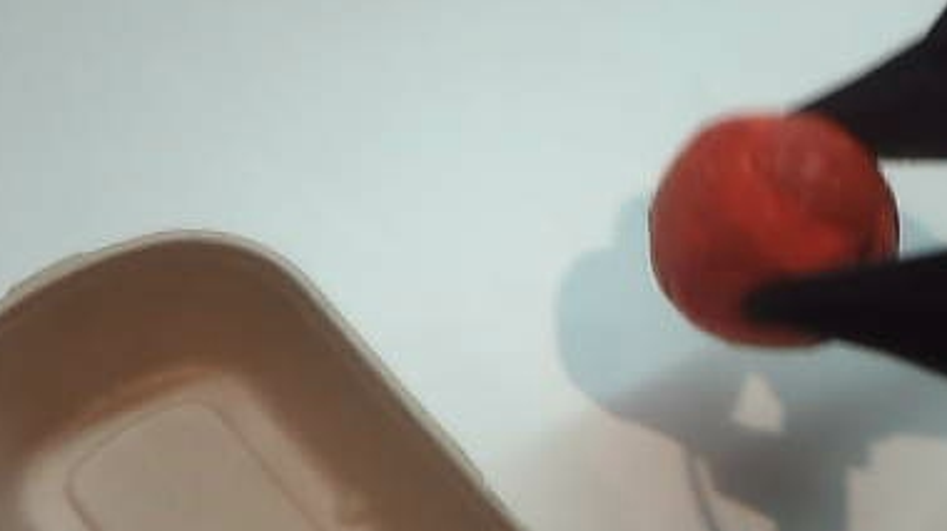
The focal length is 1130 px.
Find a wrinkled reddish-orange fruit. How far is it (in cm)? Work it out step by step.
Pixel: (771, 195)
Edges: (686, 312), (849, 134)
Span in the image = √((849 - 686)² + (312 - 134)²) = 241 px
Actual span ≈ 6.8 cm
Distance = focal length · actual span / span in the image = 1130 · 6.8 / 241 = 31.9 cm
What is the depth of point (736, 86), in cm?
49.2
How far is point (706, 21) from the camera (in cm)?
50.8
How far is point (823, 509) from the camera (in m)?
0.397
